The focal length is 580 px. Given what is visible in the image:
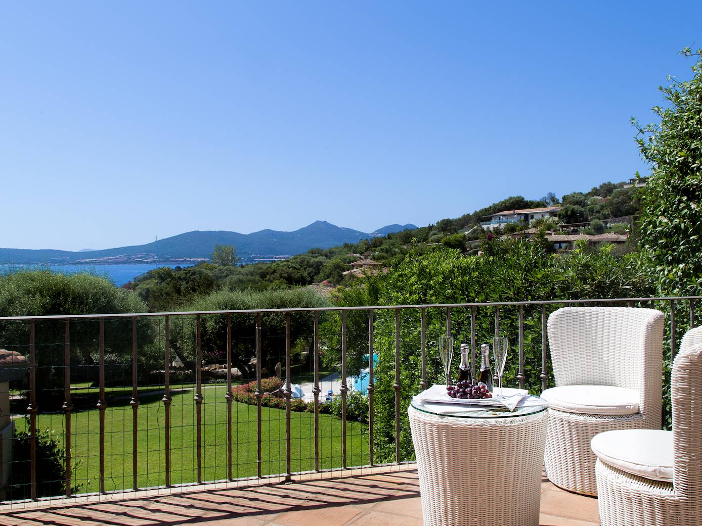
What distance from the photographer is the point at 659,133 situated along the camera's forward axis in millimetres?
4407

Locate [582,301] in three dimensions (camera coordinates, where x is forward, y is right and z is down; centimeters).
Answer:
(341, 139, 23)

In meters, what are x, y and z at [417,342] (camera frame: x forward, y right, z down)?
(6.33, 0.74, 0.88)

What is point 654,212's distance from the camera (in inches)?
166

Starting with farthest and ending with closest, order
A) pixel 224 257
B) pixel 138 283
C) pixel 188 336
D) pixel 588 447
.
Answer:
pixel 224 257
pixel 138 283
pixel 188 336
pixel 588 447

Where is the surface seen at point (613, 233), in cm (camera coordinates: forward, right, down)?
(2916, 1352, -151)

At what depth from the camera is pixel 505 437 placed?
7.29ft

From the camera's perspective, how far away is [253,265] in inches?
1592

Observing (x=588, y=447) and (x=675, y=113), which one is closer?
(x=588, y=447)

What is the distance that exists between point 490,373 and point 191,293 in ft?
90.9

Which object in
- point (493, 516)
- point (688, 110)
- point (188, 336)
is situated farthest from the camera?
point (188, 336)

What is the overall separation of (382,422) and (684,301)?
4.12 m

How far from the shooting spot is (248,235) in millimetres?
48845

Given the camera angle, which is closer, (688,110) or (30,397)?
(30,397)

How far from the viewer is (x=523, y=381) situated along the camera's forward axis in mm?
3359

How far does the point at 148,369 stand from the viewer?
1951cm

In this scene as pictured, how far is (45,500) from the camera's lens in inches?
117

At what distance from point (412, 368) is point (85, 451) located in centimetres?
904

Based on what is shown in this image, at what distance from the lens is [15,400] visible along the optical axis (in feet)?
32.9

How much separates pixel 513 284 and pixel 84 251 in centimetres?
3052

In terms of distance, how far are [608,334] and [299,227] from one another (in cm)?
5446

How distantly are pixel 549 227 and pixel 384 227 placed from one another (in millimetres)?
13779

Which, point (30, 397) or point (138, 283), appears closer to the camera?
point (30, 397)
